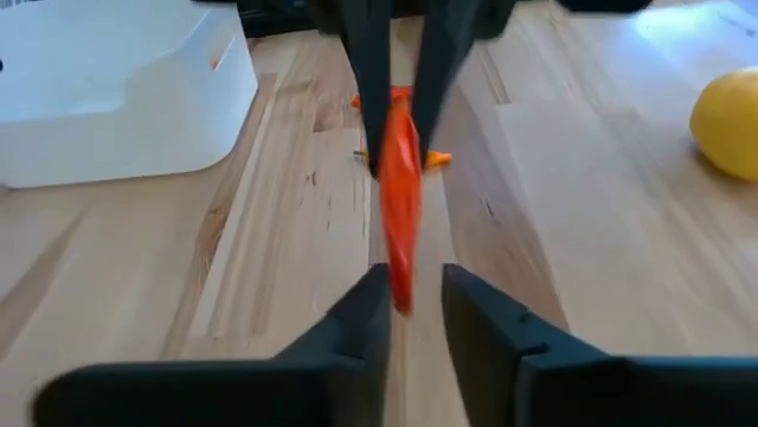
Prompt: Which direction, right or left, in the image should the orange pepper at (400, 155) be carried to place it onto the yellow lemon?
Response: right

Prompt: Taking leftward in the camera view as positive, is the sideways position of the yellow lemon minus that of the gripper negative or positive?
Response: negative

